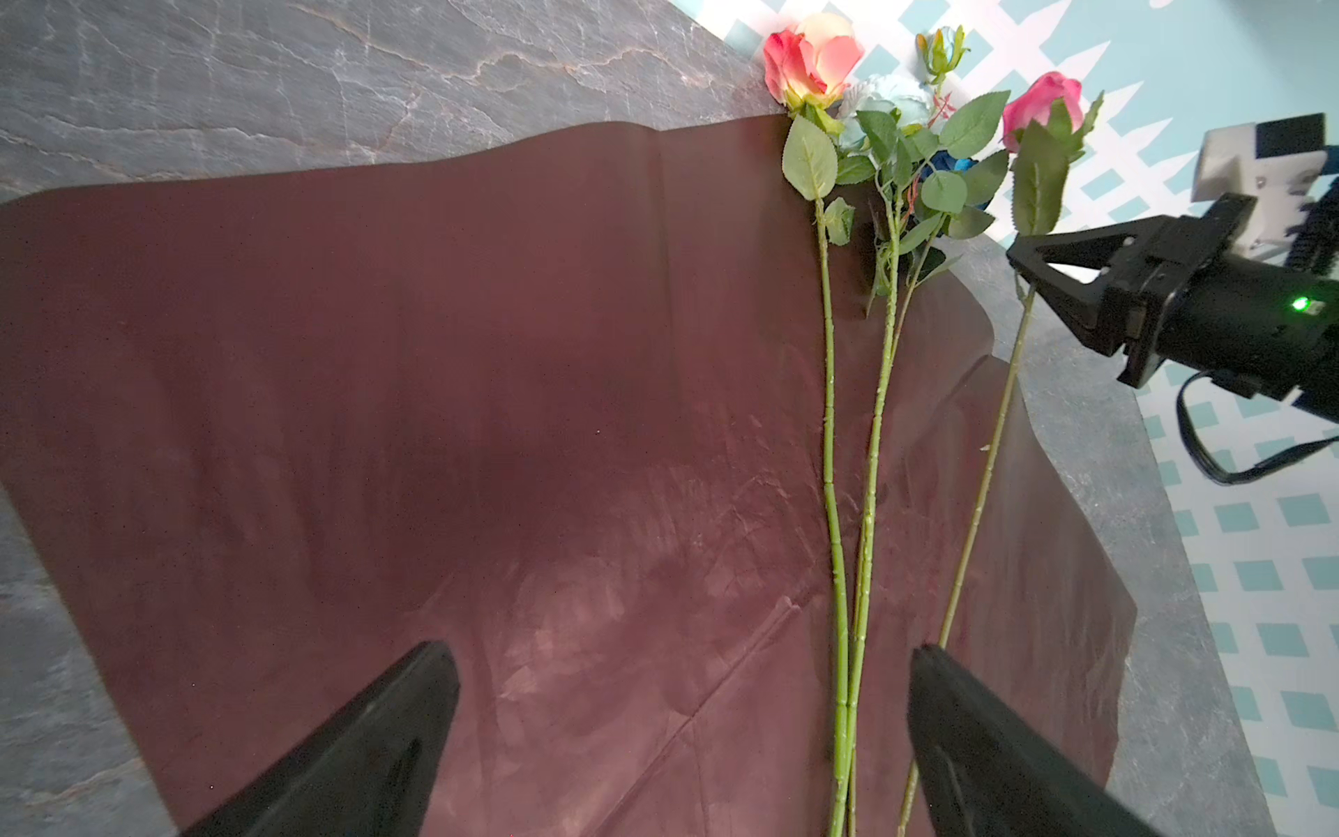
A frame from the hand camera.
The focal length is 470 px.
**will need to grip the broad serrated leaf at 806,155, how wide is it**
roughly 0.042 m

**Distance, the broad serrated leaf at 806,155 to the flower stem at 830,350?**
roughly 0.148 m

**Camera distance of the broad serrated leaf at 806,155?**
roughly 0.360 m

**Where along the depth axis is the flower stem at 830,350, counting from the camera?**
roughly 0.327 m

